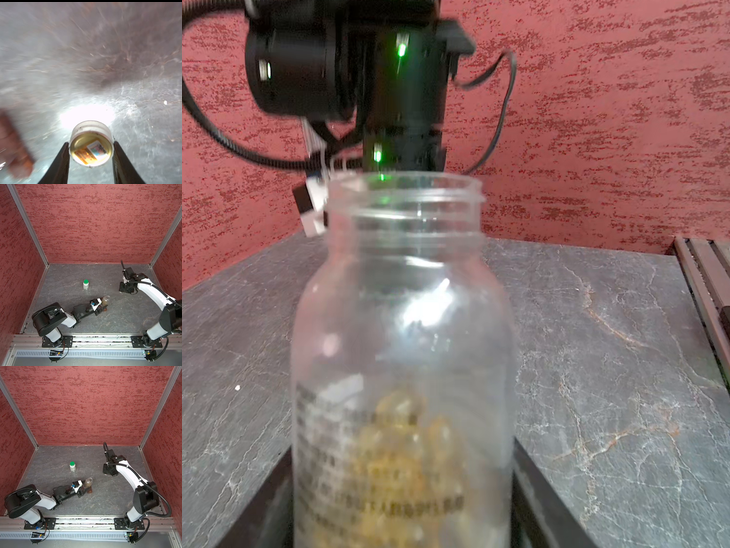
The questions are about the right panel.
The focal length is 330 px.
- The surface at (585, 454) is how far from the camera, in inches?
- Around 10.8 in.
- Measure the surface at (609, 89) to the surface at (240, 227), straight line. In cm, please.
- Around 69.0 cm.
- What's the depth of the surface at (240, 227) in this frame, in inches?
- Around 23.8 in.
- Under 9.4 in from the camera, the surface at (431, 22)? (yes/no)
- Yes.
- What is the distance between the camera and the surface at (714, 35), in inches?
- Around 19.5 in.
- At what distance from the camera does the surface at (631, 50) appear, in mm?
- Around 524 mm.
